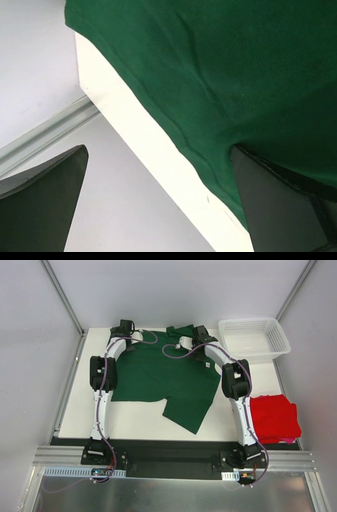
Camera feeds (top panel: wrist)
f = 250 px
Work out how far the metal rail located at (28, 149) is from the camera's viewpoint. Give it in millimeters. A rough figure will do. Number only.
338
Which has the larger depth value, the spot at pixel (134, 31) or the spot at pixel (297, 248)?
spot at pixel (134, 31)
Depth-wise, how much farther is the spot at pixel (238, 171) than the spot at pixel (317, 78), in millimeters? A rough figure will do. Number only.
53
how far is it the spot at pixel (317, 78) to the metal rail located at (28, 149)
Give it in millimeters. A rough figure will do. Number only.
358
